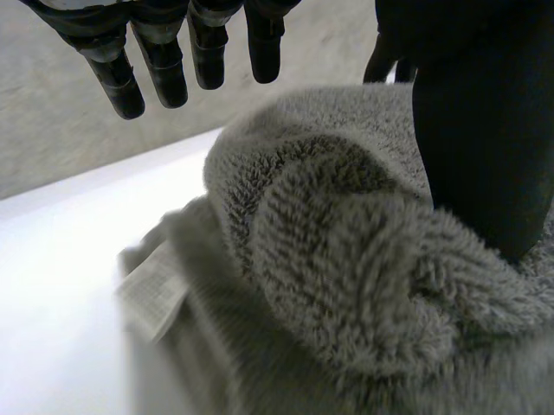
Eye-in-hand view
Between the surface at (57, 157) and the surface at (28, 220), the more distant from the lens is the surface at (57, 157).
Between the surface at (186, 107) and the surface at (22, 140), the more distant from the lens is the surface at (186, 107).
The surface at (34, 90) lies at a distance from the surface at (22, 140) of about 8.1 cm.
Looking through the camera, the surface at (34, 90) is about 52.2 cm away.
